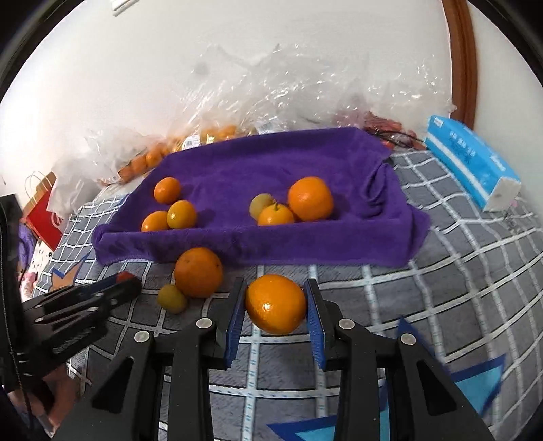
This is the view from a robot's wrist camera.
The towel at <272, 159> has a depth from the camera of 0.293 m.
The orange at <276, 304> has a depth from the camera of 0.097 m.
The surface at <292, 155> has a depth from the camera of 0.294 m.
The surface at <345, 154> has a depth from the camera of 0.264 m.
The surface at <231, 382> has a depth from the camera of 0.107 m.
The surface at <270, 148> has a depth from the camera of 0.303 m.
